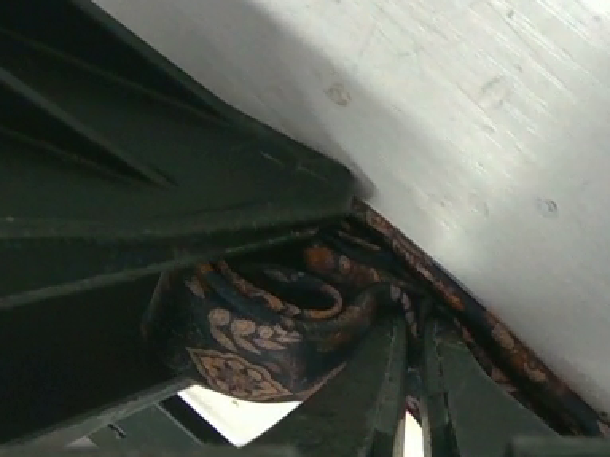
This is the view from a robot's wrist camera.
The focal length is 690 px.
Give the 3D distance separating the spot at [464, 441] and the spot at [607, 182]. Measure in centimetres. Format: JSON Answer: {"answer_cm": 4.8}
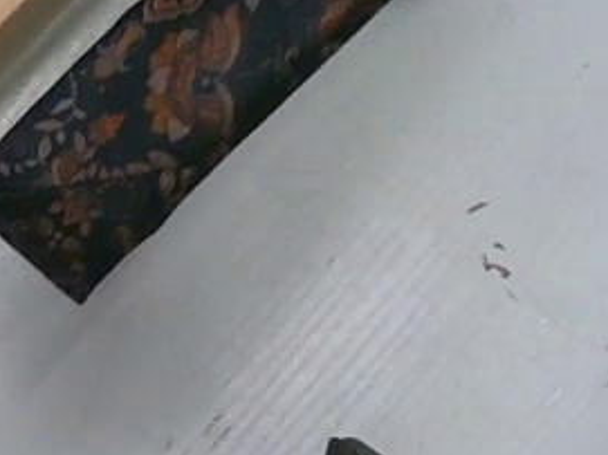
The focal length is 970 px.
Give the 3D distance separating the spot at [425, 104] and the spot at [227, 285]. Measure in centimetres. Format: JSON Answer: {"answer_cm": 6.7}
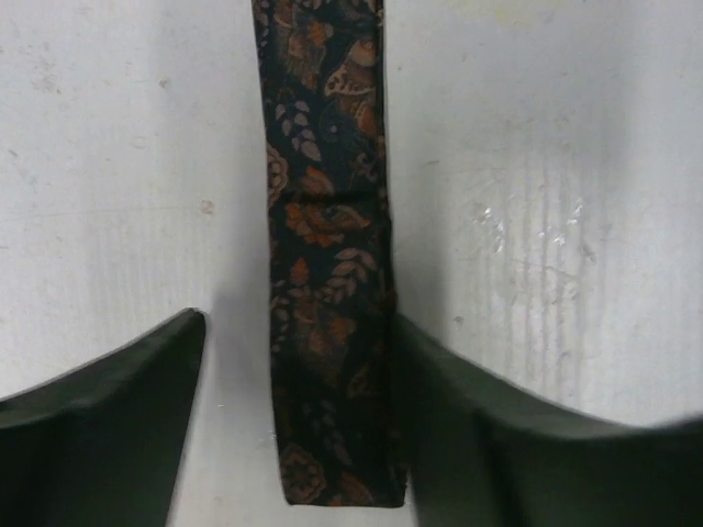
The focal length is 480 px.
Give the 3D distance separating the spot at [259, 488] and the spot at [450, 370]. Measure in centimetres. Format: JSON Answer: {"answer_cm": 10.4}
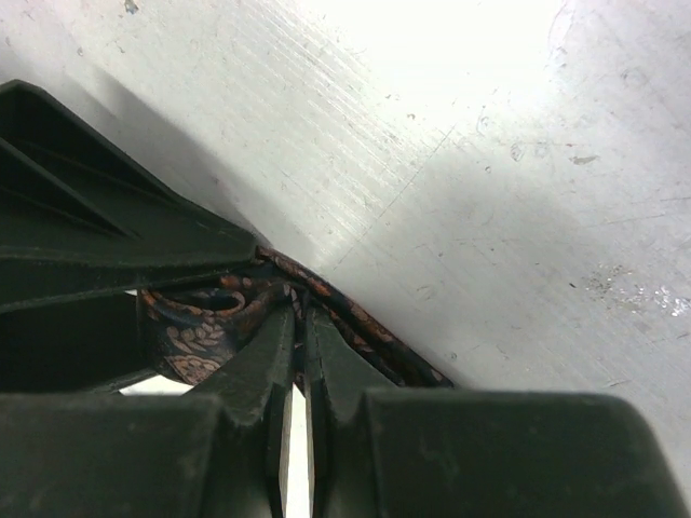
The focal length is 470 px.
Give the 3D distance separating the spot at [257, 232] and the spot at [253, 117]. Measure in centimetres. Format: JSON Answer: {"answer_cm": 3.7}
